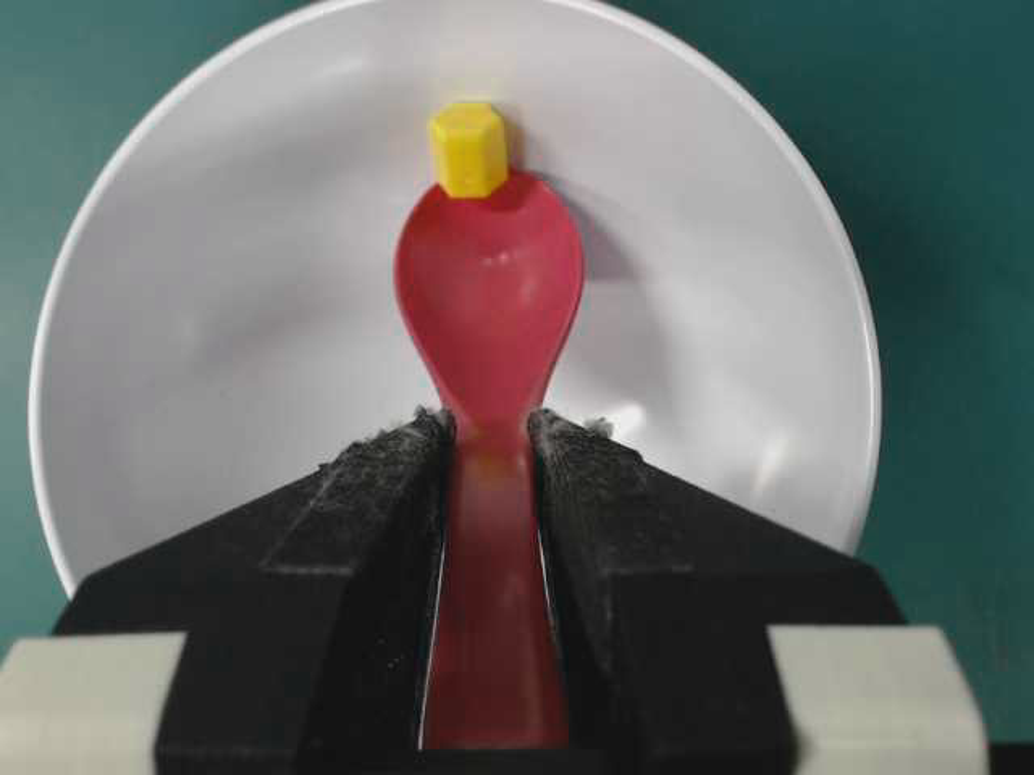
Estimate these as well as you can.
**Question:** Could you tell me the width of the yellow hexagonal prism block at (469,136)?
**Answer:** 1.3 cm

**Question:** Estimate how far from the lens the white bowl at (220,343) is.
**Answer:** 22.6 cm

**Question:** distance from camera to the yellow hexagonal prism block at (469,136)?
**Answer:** 19.2 cm

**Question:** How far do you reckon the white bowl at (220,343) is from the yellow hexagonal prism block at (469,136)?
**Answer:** 7.4 cm

